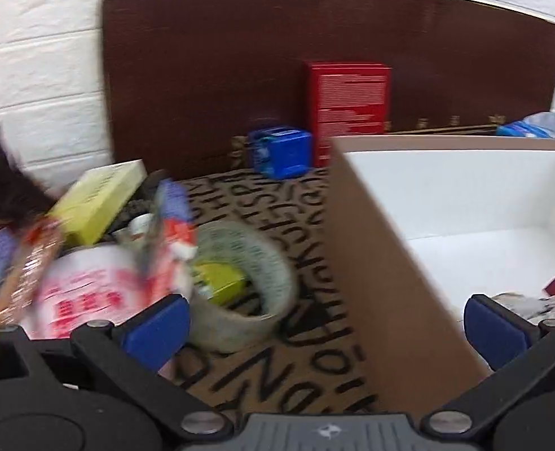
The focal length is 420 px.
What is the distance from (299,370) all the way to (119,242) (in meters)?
0.180

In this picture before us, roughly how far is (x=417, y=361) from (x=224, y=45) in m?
0.405

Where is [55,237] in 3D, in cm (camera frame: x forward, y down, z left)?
(26.6, 1.0, 15.5)

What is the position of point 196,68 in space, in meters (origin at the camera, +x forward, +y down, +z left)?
(0.467, -0.181, 0.098)

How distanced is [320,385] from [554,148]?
354 mm

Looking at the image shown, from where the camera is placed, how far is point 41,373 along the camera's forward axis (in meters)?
0.072

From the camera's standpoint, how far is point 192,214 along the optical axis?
445 mm

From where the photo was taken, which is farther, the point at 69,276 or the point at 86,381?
the point at 69,276

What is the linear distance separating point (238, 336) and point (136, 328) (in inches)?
7.21

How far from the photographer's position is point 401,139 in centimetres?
35.0

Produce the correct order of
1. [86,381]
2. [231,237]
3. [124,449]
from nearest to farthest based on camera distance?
1. [124,449]
2. [86,381]
3. [231,237]

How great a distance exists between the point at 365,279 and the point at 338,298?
7.1 cm

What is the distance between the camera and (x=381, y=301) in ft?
0.846

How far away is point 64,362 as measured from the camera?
8.7cm

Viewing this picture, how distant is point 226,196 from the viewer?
480mm

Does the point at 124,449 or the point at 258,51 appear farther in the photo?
the point at 258,51

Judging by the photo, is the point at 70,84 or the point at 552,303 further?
the point at 70,84

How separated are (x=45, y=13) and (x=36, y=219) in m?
0.237

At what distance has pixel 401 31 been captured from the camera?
1.766ft

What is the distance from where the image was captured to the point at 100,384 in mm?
82

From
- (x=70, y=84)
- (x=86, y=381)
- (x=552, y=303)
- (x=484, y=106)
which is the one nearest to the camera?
(x=86, y=381)

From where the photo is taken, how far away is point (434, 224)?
1.349 ft

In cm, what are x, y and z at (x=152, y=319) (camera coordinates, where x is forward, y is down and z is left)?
(11.7, 2.7, 3.7)
